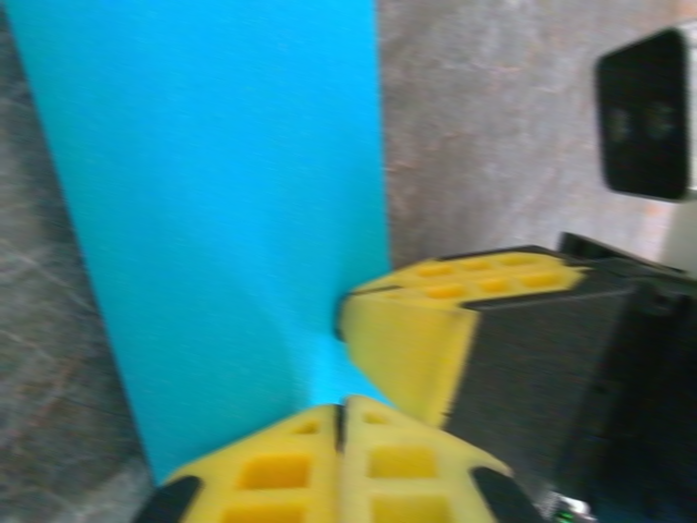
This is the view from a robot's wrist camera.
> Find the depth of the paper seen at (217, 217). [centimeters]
8.8
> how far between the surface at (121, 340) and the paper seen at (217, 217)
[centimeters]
3.0
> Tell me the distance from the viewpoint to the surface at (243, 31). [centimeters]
8.5
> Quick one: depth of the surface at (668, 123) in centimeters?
10.6
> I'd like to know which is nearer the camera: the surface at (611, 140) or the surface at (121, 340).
surface at (121, 340)
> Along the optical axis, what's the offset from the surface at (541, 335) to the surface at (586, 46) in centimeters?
13.9
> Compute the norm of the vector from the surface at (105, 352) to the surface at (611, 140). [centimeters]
14.5
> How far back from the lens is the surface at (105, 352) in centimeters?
8.0
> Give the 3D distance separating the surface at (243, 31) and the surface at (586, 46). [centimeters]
23.0
